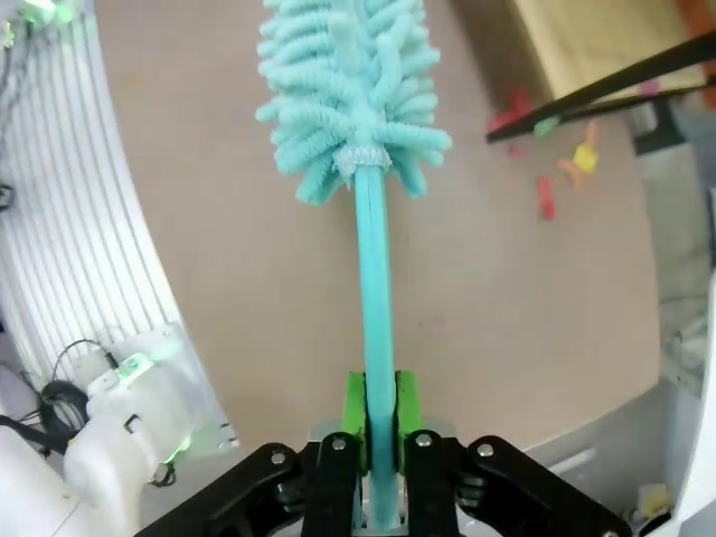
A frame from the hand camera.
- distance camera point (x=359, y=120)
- About 12.3 centimetres from the camera.
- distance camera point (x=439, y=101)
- About 39.2 centimetres from the camera.
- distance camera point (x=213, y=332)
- About 46.8 centimetres from the camera.
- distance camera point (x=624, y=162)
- About 38.0 centimetres from the camera.
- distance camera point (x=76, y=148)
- About 54.0 centimetres from the camera.
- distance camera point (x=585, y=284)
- About 41.2 centimetres from the camera.
